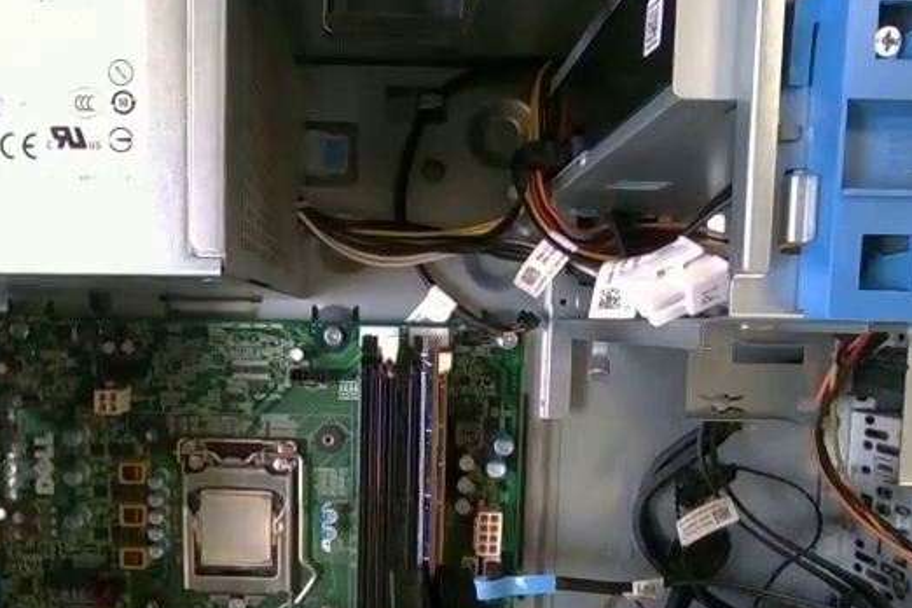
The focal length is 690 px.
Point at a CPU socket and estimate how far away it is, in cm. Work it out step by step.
Pixel: (241, 526)
Edge pixels: (240, 439), (240, 594)
Apparent size = 594 - 439 = 155 px
Actual size ≈ 6.7 cm
Depth = focal length × actual size / apparent size = 690 × 6.7 / 155 = 29.8 cm
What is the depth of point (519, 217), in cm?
27.2
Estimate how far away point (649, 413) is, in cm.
30.7
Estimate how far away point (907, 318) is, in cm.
13.3
